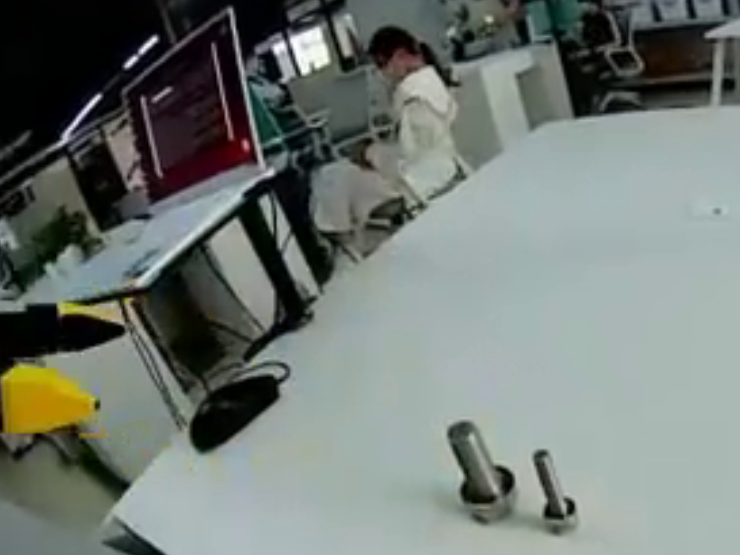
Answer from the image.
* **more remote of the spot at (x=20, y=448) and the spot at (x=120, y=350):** the spot at (x=20, y=448)
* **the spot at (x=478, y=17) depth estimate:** 4.67 m
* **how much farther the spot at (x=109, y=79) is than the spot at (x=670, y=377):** 5.13 m
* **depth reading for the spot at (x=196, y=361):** 2.83 m
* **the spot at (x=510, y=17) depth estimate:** 4.48 m
